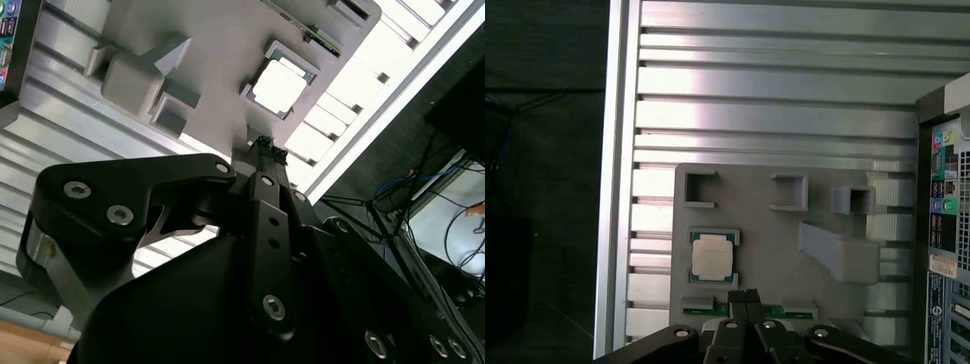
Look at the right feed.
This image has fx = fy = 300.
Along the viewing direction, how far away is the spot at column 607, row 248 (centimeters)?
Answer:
34.3 centimeters.
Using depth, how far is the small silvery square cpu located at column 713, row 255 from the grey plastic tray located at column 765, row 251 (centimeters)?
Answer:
6.0 centimeters.
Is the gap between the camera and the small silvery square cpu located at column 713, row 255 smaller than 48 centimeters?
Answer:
Yes.
